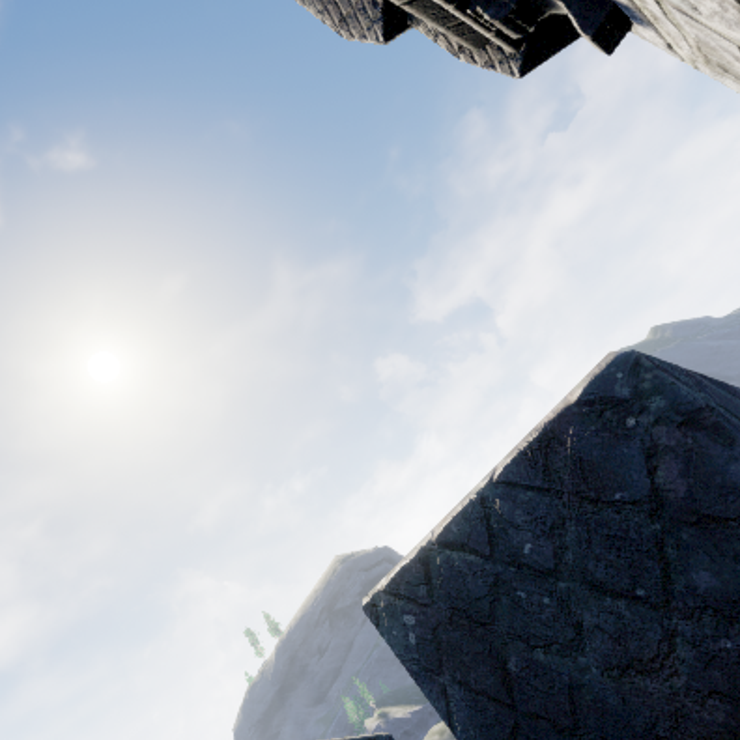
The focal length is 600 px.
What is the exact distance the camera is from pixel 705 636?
157cm

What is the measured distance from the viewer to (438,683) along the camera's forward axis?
2055 millimetres

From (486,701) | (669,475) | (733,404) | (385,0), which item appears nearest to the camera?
(669,475)

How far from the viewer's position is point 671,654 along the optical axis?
5.31 feet

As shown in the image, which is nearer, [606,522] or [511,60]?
[606,522]

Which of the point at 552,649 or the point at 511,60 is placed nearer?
the point at 552,649

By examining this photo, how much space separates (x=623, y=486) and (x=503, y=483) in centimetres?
33

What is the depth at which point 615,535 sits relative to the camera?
1.69m

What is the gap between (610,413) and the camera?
1677 millimetres

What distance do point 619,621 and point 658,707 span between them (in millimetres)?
238

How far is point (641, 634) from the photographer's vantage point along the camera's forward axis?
5.44ft

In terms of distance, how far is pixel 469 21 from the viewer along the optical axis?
165 inches

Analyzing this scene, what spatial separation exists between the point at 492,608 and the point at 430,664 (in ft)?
1.19

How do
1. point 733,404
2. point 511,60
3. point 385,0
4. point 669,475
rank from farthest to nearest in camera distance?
point 385,0, point 511,60, point 733,404, point 669,475

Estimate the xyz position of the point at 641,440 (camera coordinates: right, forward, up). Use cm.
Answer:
(69, 164, -20)

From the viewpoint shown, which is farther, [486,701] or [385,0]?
[385,0]

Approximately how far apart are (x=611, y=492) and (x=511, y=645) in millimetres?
609

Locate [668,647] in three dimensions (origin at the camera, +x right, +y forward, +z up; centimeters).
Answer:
(77, 162, -74)

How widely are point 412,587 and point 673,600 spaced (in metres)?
0.82

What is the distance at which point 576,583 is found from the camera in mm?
1754

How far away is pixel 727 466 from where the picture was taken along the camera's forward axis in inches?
60.2

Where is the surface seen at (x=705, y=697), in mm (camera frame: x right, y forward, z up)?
(847, 1579, -851)

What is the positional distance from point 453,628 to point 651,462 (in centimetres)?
86
